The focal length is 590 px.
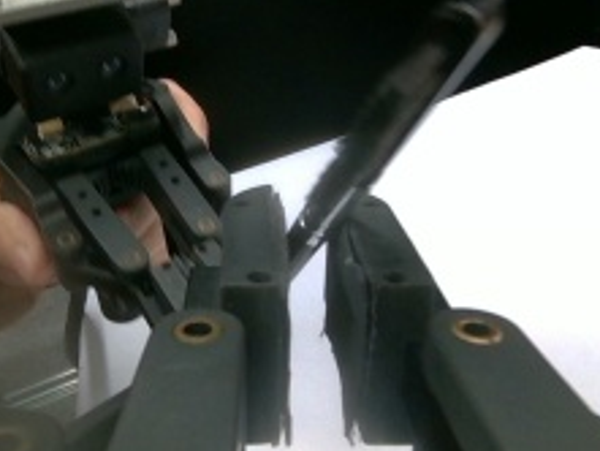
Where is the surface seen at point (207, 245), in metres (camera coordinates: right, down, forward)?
(-0.030, 0.007, 0.191)

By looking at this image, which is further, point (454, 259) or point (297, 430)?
point (454, 259)

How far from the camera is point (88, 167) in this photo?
20.5 cm

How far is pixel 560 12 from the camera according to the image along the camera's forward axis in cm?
94.2

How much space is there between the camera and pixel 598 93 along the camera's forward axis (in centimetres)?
48.7

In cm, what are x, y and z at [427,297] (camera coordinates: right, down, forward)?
(1.6, 0.9, 7.9)

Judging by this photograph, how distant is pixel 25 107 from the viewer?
0.197m

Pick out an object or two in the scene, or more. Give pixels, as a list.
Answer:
- stick [408, 91]

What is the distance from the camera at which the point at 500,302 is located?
320mm

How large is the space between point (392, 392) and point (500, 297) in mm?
259

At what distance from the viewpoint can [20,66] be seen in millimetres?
178

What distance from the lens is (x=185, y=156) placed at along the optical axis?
0.693 ft

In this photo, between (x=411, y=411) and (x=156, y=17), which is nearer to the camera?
(x=411, y=411)

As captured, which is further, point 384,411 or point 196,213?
point 196,213

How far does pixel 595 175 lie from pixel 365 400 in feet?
1.195

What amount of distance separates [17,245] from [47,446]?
162mm

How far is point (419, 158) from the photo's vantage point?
18.57 inches

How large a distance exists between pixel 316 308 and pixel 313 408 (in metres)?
0.073
